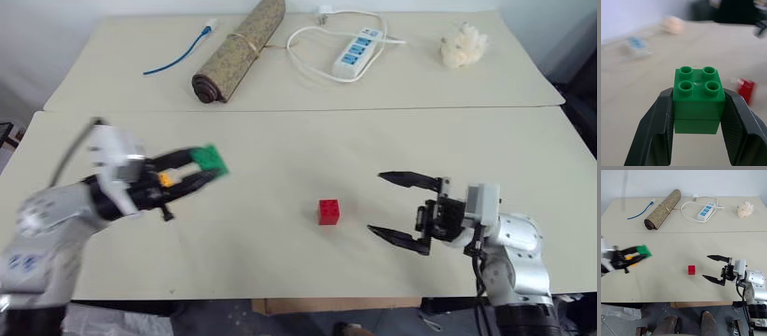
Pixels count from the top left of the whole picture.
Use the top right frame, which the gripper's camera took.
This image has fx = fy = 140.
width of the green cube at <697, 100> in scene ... 30 millimetres.
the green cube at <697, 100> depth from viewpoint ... 78 millimetres.
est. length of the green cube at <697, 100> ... 47 millimetres.
